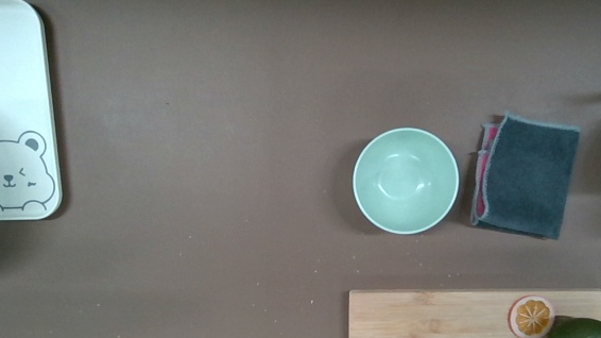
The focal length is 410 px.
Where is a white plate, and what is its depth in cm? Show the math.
Pixel: (26, 190)
Endpoints: (25, 2), (25, 218)
Apparent span = 218 - 2 = 216 px
Physical span ≈ 26.4 cm
Distance = focal length × physical span / apparent span = 410 × 26.4 / 216 = 50.1 cm
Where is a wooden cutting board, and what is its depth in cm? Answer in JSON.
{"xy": [400, 331], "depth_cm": 52.9}
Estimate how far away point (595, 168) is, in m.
0.513
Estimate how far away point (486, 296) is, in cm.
52.2
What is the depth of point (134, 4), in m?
0.499
